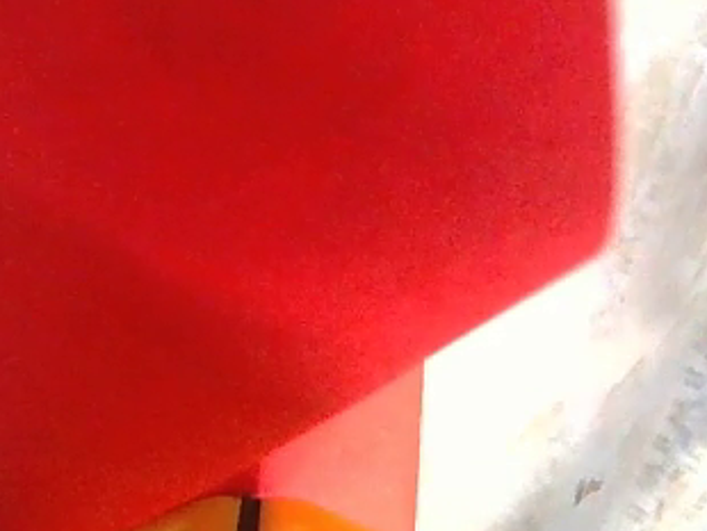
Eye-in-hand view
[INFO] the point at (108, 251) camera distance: 2.6 inches.
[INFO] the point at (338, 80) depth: 3.1 inches.
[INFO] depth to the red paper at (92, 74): 2.3 inches.
